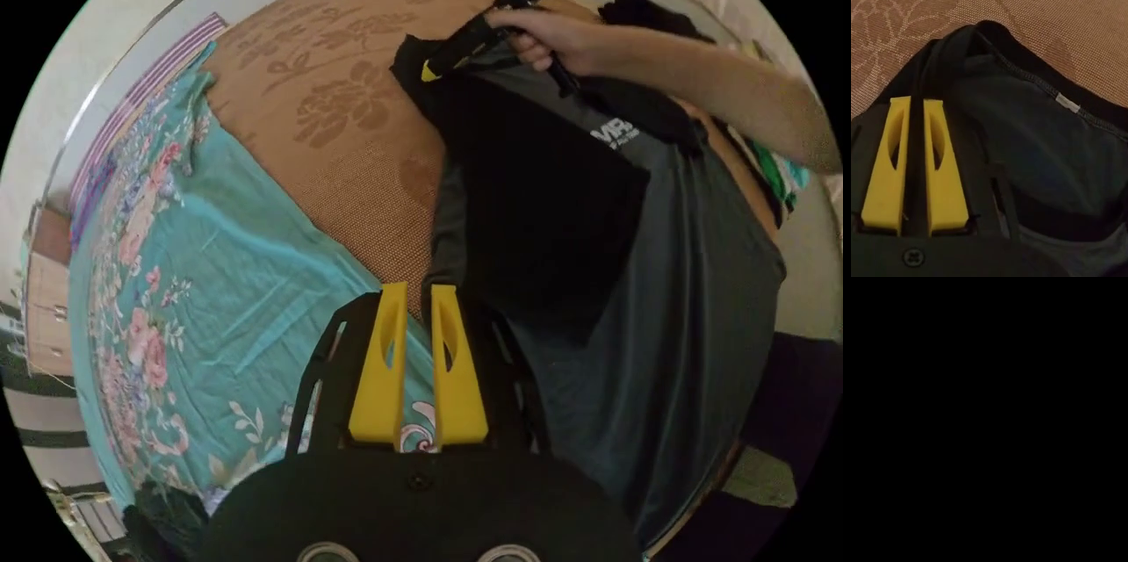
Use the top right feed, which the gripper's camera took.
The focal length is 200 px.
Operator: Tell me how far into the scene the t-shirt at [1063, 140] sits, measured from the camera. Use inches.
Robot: That's 7.3 in.
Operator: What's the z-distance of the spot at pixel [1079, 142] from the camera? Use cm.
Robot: 18.6 cm, roughly.
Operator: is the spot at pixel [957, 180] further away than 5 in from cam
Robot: No.
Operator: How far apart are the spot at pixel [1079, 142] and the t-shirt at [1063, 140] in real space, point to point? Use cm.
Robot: About 1.6 cm, straight-line.
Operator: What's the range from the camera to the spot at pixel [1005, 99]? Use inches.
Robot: That's 7.3 in.
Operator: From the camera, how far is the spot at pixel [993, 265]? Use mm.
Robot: The camera is 54 mm from the spot at pixel [993, 265].
